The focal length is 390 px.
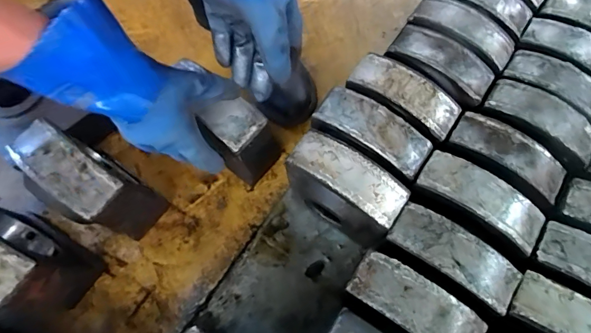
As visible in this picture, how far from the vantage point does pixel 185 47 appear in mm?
799

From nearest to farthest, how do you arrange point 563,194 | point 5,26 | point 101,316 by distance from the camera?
point 5,26, point 563,194, point 101,316

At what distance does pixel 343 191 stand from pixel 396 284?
12.3 cm

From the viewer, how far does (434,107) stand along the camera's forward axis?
1.707ft

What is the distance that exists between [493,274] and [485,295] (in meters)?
0.027

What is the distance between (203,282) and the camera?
627mm

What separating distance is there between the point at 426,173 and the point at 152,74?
1.128ft

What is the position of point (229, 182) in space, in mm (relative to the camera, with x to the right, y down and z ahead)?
(-109, 25, 683)

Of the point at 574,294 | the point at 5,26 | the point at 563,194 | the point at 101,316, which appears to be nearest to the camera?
the point at 5,26

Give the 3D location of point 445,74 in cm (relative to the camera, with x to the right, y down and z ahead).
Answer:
(21.3, -13.0, 53.0)

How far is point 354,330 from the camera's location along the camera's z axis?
44.1 centimetres

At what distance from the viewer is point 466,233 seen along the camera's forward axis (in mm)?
455

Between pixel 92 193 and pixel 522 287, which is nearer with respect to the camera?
pixel 522 287

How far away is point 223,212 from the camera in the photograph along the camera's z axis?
0.667 m

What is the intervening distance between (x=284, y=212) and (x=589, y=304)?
438 millimetres

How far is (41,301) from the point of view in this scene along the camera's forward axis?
21.38 inches

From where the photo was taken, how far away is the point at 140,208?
23.25 inches

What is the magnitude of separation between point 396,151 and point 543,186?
0.199 metres

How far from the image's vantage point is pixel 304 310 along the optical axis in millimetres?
640

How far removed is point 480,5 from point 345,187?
0.376 m

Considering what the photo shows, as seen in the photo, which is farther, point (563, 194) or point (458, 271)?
point (563, 194)

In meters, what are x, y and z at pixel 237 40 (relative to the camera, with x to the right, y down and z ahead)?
(-0.059, -0.131, 0.409)

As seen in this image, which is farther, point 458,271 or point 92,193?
point 92,193
